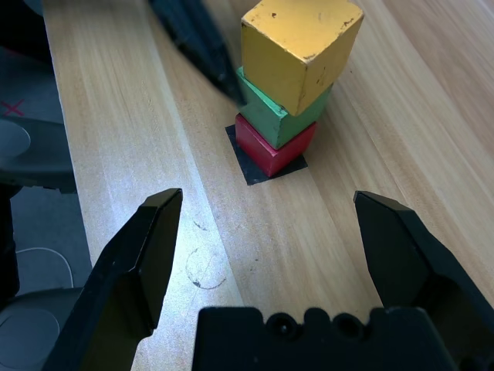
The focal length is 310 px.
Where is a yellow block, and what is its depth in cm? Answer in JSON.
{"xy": [297, 42], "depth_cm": 12.6}
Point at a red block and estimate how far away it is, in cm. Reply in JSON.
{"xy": [272, 160], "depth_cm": 19.6}
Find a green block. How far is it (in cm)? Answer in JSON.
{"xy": [272, 120], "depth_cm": 16.4}
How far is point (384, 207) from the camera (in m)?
0.103
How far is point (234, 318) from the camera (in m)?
0.062
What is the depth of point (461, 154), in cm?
22.9
